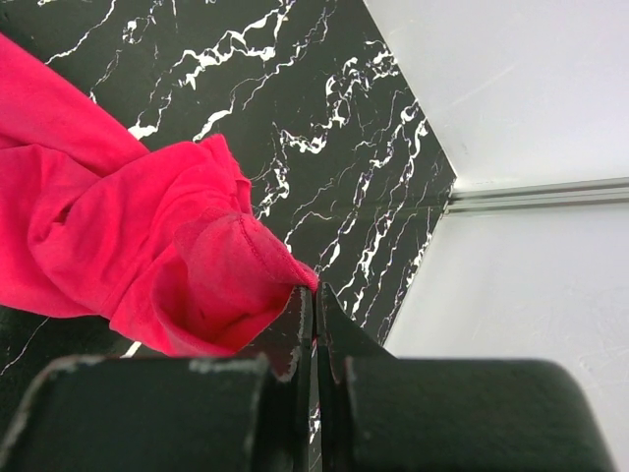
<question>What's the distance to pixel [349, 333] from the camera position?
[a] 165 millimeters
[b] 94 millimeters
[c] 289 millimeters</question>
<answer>[b] 94 millimeters</answer>
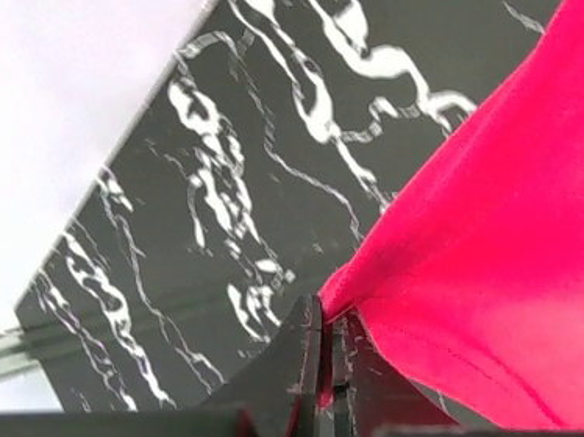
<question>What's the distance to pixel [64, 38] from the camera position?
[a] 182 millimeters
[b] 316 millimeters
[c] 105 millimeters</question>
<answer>[b] 316 millimeters</answer>
